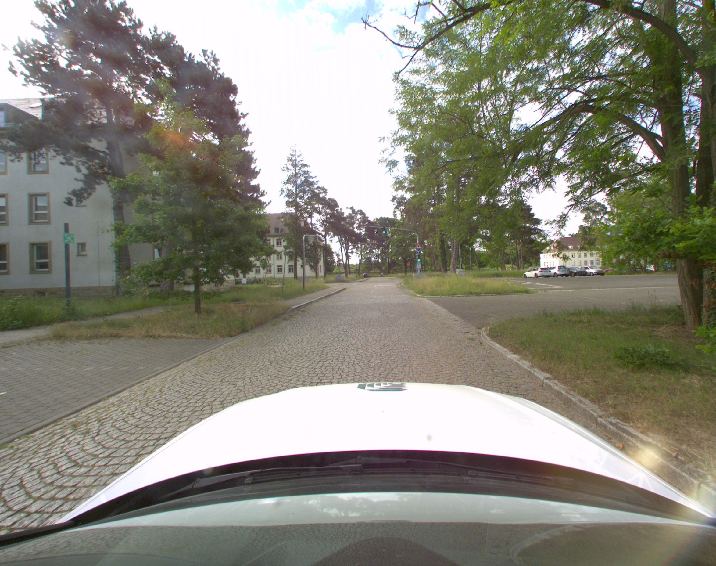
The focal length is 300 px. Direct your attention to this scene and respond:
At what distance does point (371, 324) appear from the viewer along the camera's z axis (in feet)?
27.7

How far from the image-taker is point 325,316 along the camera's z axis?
1064 centimetres

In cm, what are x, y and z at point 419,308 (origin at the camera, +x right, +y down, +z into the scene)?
(253, 103, 1191)

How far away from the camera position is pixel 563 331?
17.7 feet

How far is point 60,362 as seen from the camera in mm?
6310

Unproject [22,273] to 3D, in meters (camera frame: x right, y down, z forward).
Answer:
(-23.60, -0.72, 22.58)

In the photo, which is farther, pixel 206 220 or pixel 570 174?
pixel 206 220

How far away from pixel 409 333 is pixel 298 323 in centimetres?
401

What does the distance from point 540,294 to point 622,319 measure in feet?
34.3

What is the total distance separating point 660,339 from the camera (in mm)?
4699

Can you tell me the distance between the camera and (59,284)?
73.4 ft

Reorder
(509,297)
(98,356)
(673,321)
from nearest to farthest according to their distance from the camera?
1. (673,321)
2. (98,356)
3. (509,297)

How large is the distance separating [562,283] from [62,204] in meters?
37.1

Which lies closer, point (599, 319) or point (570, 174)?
point (570, 174)

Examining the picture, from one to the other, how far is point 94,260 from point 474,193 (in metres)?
26.2

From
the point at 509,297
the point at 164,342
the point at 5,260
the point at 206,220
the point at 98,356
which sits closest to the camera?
the point at 98,356

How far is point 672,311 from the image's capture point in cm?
519

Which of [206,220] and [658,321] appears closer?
[658,321]

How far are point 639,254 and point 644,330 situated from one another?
10.5 ft

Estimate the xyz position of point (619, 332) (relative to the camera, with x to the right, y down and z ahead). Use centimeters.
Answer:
(490, 91, 525)

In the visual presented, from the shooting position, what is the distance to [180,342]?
780cm

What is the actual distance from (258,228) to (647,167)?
12.0 meters

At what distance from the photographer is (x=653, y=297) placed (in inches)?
279
